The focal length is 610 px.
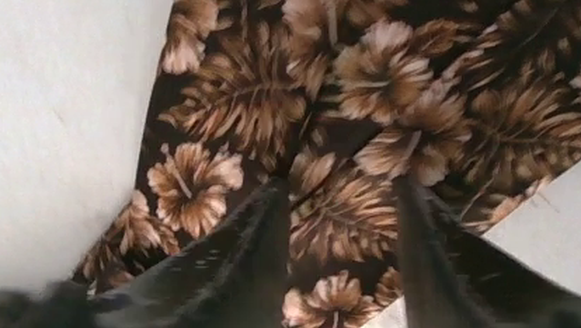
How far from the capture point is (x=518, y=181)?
0.133m

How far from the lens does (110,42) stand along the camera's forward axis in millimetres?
148

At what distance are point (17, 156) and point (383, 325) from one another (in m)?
0.111

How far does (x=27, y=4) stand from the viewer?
148 millimetres

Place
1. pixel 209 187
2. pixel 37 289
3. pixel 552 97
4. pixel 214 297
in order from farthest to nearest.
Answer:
pixel 37 289 → pixel 209 187 → pixel 552 97 → pixel 214 297

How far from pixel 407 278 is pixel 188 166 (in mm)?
57

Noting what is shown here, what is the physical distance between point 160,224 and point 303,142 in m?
0.045

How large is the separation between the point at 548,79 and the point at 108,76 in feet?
0.340

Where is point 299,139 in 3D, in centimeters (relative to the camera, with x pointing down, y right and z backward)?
(-0.6, 0.2, -13.7)

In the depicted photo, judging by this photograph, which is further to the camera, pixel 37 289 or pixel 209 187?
pixel 37 289

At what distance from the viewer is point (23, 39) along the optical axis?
153mm

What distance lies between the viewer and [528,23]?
117 millimetres

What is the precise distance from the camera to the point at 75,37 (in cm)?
15.0

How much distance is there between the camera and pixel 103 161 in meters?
0.166

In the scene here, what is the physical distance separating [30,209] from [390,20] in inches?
4.59

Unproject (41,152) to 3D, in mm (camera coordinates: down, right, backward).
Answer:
(-4, -66, -168)

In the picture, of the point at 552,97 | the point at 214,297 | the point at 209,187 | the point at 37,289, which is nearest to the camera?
the point at 214,297

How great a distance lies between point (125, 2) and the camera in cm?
14.3

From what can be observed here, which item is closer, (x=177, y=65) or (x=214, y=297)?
(x=214, y=297)

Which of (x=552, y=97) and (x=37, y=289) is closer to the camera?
(x=552, y=97)

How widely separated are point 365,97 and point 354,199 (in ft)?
0.084

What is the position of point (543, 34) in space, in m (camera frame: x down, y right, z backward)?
(-0.026, 0.052, -0.117)

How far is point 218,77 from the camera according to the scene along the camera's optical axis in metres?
0.132
